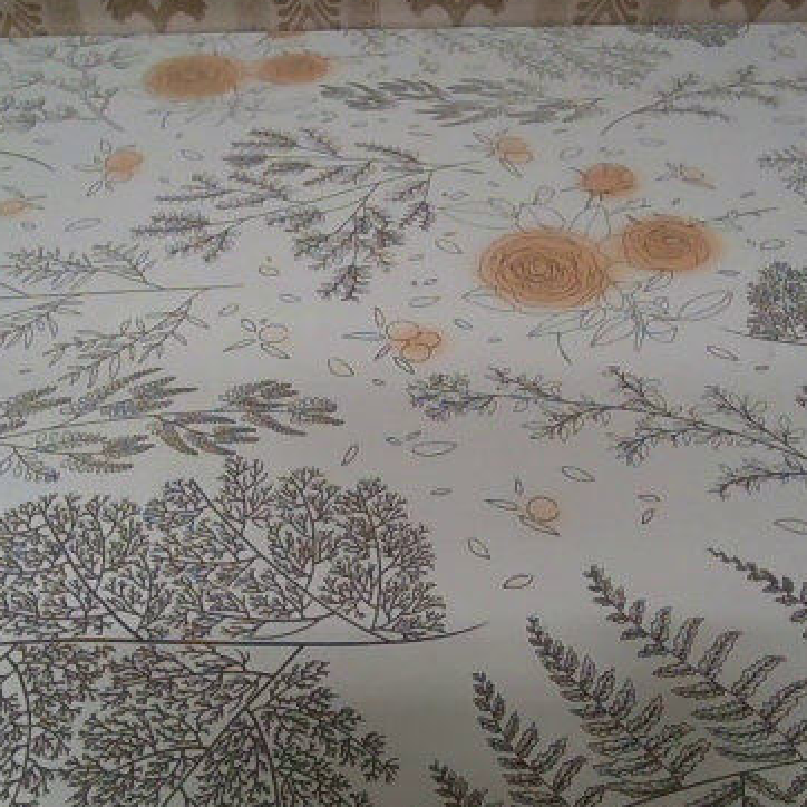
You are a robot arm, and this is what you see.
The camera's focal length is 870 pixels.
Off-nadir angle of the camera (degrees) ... 44
